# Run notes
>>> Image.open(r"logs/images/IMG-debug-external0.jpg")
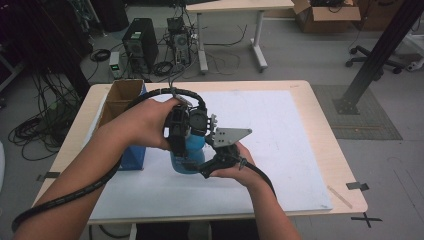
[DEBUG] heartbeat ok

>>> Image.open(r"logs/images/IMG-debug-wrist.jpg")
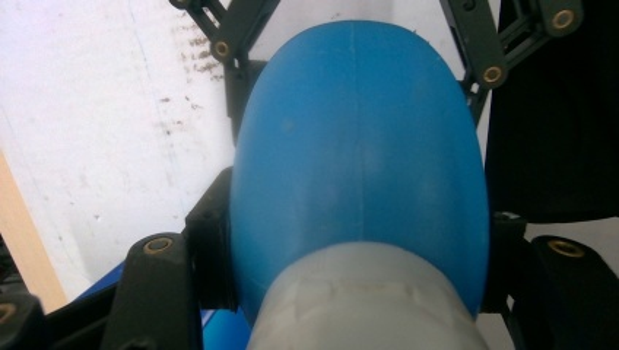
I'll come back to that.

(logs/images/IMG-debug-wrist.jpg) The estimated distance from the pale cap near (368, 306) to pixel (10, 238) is 524 mm.
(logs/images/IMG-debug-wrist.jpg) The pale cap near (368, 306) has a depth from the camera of 50 mm.
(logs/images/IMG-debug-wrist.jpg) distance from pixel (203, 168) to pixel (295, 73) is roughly 265 mm
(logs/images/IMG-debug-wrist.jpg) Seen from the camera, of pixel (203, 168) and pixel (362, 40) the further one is pixel (203, 168).
